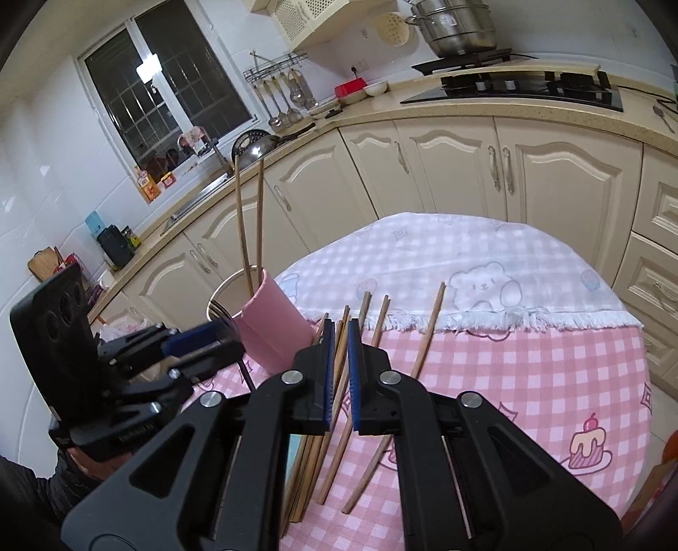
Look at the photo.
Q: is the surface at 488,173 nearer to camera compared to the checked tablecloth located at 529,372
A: nope
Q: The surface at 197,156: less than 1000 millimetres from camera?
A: nope
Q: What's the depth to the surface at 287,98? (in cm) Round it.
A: It's about 147 centimetres away.
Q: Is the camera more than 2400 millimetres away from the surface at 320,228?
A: nope
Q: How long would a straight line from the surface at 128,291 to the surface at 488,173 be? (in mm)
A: That's roughly 1482 millimetres.
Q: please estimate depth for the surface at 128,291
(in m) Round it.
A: Around 0.90 metres.
